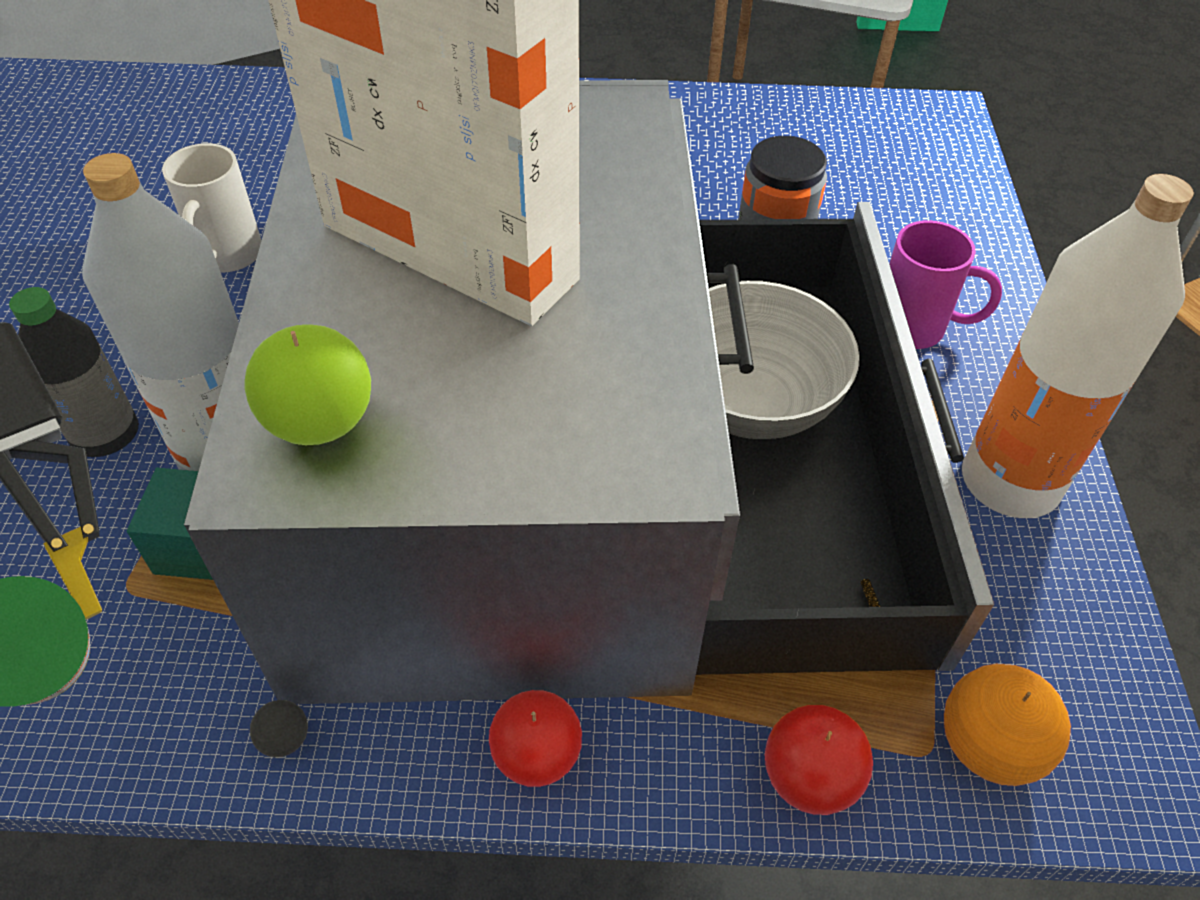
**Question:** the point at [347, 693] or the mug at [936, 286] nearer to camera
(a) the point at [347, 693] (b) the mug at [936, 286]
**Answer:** a

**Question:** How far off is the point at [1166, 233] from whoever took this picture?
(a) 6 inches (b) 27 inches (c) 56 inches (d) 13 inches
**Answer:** b

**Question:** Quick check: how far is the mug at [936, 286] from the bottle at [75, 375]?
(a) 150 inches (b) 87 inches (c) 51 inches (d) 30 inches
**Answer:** d

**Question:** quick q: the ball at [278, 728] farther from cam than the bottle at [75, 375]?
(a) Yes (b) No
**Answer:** b

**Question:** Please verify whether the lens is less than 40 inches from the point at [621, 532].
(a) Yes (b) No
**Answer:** a

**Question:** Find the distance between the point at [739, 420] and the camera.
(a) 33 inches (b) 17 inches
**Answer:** a

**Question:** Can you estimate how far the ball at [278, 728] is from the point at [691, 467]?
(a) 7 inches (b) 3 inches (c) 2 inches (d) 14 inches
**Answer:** d

